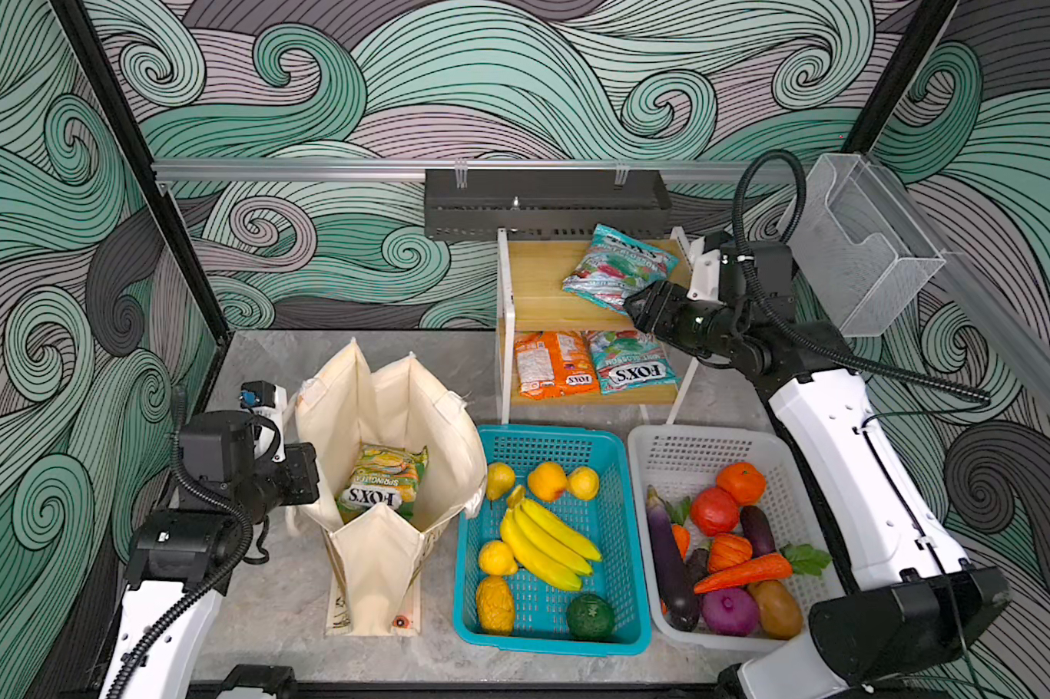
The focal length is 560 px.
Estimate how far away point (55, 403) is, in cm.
77.7
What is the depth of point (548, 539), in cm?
89.7
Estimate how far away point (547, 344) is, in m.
0.951
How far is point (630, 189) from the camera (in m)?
0.969
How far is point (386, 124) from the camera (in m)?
0.929
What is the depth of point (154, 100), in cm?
88.8
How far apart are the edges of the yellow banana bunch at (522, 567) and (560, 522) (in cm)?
9.4
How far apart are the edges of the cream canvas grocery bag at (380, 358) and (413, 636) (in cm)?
41.9
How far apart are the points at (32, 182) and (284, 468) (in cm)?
51.7
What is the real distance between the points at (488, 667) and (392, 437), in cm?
39.4
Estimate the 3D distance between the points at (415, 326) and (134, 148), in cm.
61.6
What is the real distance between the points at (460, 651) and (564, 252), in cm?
63.2
